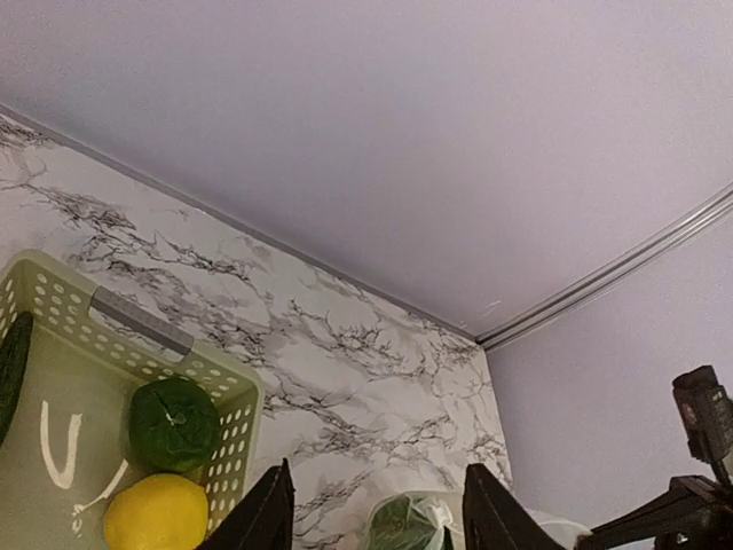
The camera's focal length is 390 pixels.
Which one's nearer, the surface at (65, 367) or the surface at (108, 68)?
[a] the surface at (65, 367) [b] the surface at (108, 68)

a

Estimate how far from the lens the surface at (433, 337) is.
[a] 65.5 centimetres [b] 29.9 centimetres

a

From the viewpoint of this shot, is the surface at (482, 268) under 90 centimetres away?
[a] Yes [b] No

a

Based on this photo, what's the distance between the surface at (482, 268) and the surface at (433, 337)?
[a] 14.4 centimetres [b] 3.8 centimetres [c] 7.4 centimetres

a

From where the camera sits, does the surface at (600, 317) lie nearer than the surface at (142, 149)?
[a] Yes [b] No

b

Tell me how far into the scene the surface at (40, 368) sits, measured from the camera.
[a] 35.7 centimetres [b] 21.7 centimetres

b

